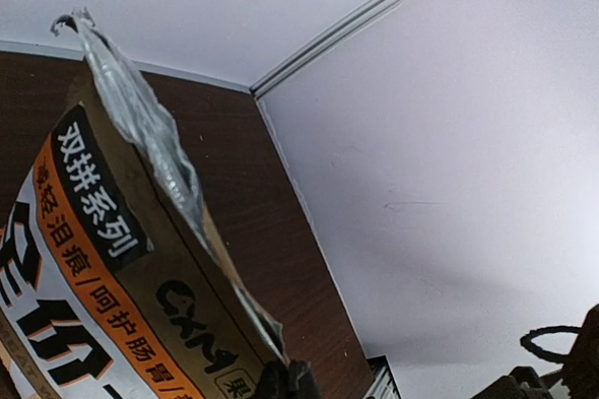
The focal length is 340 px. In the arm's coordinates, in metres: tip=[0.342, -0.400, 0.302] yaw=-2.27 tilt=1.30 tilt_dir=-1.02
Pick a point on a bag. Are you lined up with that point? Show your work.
Bag: at (103, 282)
Where the gripper would land if it went straight down: (225, 386)
Error right in the picture ≈ -0.048 m
Error up in the picture ≈ 0.026 m
Picture right, in the arm's axes = (cos(yaw), sin(yaw)) = (cos(-2.27), sin(-2.27)) = (-0.644, -0.765)
Picture up, in the arm's axes = (-sin(yaw), cos(yaw)) = (0.765, -0.644)
Move = error right * picture right + error up * picture up = -0.048 * (-0.644, -0.765) + 0.026 * (0.765, -0.644) = (0.051, 0.020) m
Goal = tip + move = (0.342, -0.400) + (0.051, 0.020) = (0.393, -0.380) m
Distance to move = sqrt(0.051^2 + 0.020^2) = 0.055 m
Lined up (within 0.02 m)? 0.055 >= 0.02, so no
